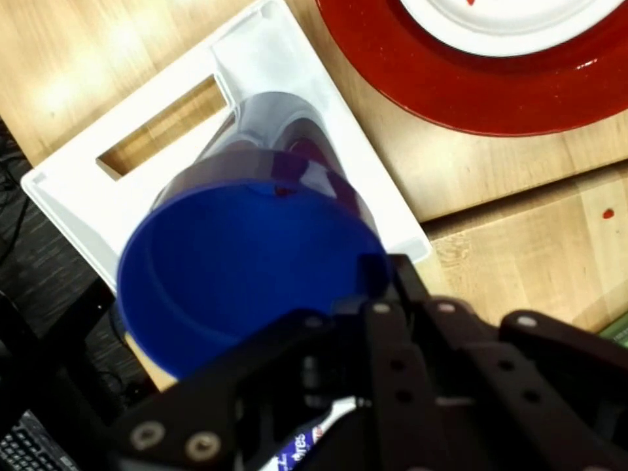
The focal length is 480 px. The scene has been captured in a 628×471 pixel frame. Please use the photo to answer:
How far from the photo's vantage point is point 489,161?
342mm

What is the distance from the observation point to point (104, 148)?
0.342 metres

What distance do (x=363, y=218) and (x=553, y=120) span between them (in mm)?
209

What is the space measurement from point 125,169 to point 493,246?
0.937ft

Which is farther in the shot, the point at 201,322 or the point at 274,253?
the point at 274,253

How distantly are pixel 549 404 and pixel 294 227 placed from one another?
16.2 centimetres

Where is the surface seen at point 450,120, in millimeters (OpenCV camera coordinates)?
(87, -73, 308)

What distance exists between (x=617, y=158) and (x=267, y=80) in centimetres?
24.4

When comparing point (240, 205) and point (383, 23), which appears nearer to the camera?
point (240, 205)

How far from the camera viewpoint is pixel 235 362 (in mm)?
102

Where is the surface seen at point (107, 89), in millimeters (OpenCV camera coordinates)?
(-150, -106, 344)

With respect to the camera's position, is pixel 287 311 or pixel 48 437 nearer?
pixel 287 311

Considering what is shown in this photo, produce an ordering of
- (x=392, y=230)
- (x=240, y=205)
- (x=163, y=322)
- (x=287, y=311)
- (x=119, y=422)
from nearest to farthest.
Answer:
1. (x=119, y=422)
2. (x=163, y=322)
3. (x=287, y=311)
4. (x=240, y=205)
5. (x=392, y=230)

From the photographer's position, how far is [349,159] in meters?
0.342

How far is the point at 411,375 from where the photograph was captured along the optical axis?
0.306ft

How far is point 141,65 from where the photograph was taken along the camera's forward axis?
33.4 centimetres

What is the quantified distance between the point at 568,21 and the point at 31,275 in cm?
175.1

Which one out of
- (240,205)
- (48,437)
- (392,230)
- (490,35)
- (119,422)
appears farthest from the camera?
(48,437)

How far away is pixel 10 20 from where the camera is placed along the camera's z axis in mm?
329

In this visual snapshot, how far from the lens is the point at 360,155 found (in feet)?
1.109

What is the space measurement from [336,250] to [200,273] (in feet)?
0.198

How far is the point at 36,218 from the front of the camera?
149.3cm

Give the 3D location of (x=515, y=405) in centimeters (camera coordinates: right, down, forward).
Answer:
(3.5, 3.0, 8.6)
